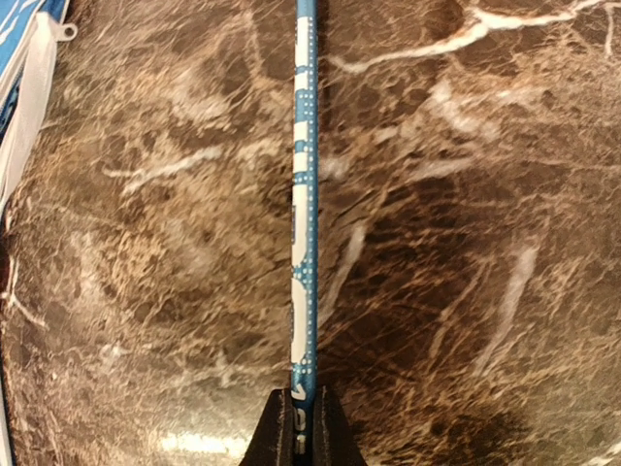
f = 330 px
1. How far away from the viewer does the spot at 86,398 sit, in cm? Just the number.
12.4
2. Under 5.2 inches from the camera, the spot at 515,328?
Yes.
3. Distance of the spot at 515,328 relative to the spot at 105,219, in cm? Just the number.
15.7
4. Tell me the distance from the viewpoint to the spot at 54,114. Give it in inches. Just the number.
5.6
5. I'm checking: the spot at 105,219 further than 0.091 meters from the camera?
Yes.
